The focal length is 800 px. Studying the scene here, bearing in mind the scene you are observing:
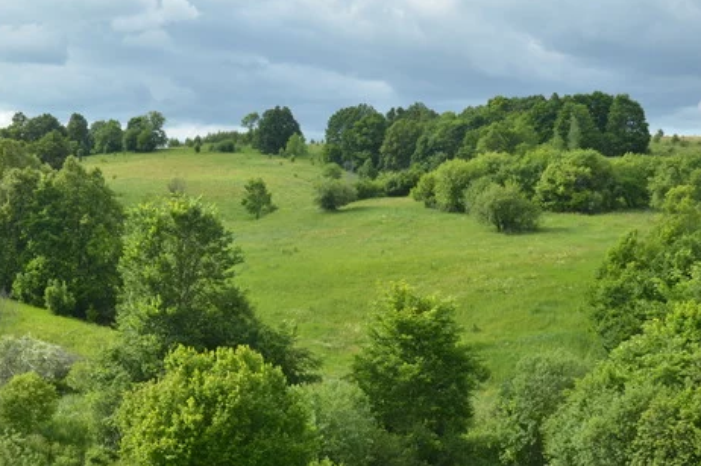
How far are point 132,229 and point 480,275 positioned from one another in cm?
3183

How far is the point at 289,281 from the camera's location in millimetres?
63635

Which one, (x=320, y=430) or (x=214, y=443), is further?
(x=320, y=430)

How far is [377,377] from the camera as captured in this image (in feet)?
120

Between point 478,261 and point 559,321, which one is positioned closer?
point 559,321

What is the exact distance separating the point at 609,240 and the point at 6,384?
173ft

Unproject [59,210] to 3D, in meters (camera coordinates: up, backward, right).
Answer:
(1.70, -58.76, -21.92)

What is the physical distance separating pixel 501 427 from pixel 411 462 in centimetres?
460

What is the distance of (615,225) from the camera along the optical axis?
7852 centimetres

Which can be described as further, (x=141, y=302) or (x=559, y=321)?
(x=559, y=321)

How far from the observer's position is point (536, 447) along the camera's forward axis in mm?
35060

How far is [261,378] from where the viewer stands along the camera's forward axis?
2279cm

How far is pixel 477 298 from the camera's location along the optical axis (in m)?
56.4

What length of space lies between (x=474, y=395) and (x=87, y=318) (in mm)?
29292

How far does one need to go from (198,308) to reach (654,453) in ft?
60.5

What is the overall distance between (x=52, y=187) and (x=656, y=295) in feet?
141

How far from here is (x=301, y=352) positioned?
37143 millimetres

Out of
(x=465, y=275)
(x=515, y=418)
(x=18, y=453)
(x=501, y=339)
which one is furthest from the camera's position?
(x=465, y=275)

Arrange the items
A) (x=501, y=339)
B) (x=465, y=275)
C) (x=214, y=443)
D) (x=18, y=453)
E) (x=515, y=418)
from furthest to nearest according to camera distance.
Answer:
(x=465, y=275) > (x=501, y=339) > (x=515, y=418) > (x=18, y=453) > (x=214, y=443)

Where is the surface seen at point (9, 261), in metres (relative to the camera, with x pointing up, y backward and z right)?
(-2.16, -57.58, -25.23)

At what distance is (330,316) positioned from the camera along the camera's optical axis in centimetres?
5637

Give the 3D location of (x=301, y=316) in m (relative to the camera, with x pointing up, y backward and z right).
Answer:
(-5.83, -55.95, -3.49)

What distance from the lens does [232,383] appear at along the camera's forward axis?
22269 mm
